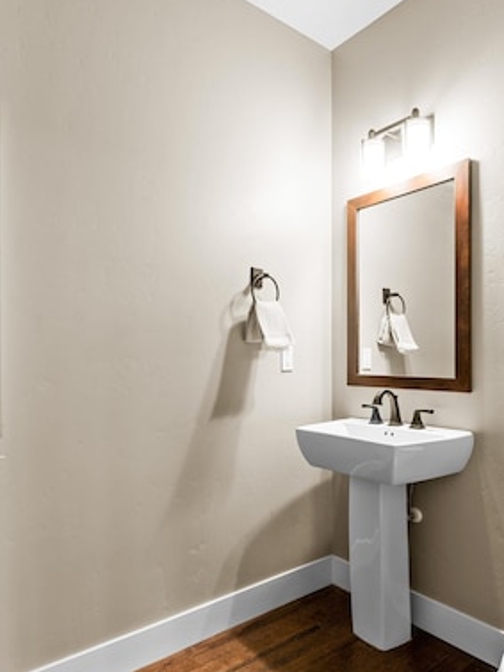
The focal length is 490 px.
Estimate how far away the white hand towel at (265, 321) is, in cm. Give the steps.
Opposite edges: (268, 300), (269, 349)
Actual size ≈ 20.4 cm
Size in the image = √((269 - 268)² + (349 - 300)²) = 49 px
Depth = focal length · actual size / size in the image = 490 · 20.4 / 49 = 204.0 cm
